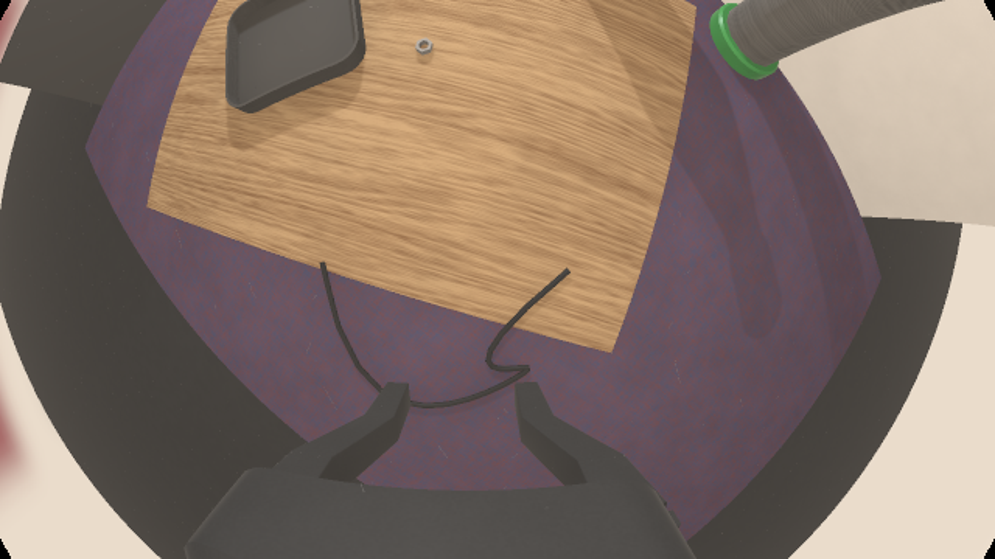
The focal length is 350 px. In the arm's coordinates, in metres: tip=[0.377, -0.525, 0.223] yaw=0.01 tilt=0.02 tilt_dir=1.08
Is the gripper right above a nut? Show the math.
Nut: at (423, 42)
Going straight down, the gripper lands at: (469, 314)
Gap right in the picture ~ -0.038 m
Gap up in the picture ~ 0.230 m
Picture right, in the arm's axes = (cos(yaw), sin(yaw)) = (cos(0.01), sin(0.01)) = (1.000, 0.010)
Picture up, in the arm's axes = (-sin(yaw), cos(yaw)) = (-0.010, 1.000)
Move = gap right * picture right + gap up * picture up = -0.038 * (1.000, 0.010) + 0.230 * (-0.010, 1.000) = (-0.040, 0.230) m
New position = tip + move = (0.377, -0.525) + (-0.040, 0.230) = (0.337, -0.295) m
Distance to move = sqrt((-0.040)**2 + 0.230**2) = 0.233 m
Lined up (within 0.02 m)? 0.233 >= 0.02, so no
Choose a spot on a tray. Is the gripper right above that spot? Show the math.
Tray: at (289, 48)
Going straight down, the gripper lands at: (469, 314)
Gap right in the picture ~ -0.168 m
Gap up in the picture ~ 0.247 m
Picture right, in the arm's axes = (cos(yaw), sin(yaw)) = (cos(0.01), sin(0.01)) = (1.000, 0.010)
Picture up, in the arm's axes = (-sin(yaw), cos(yaw)) = (-0.010, 1.000)
Move = gap right * picture right + gap up * picture up = -0.168 * (1.000, 0.010) + 0.247 * (-0.010, 1.000) = (-0.170, 0.245) m
New position = tip + move = (0.377, -0.525) + (-0.170, 0.245) = (0.207, -0.280) m
Distance to move = sqrt((-0.170)**2 + 0.245**2) = 0.298 m
Lined up (within 0.02 m)? 0.298 >= 0.02, so no
